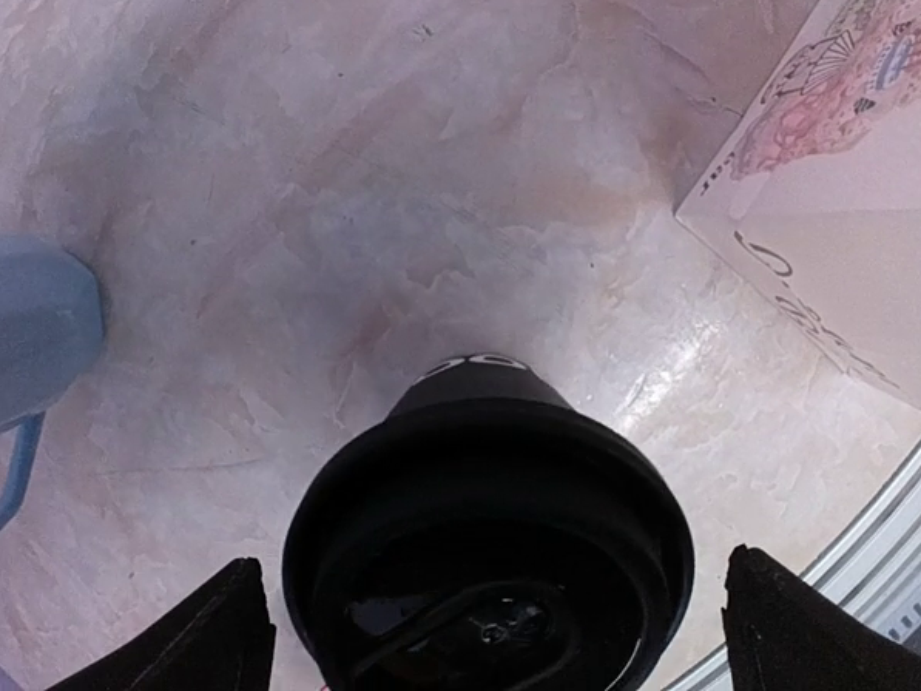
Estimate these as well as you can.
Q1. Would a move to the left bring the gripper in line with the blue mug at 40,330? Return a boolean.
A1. true

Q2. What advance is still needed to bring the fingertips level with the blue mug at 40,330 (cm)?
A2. 7.5

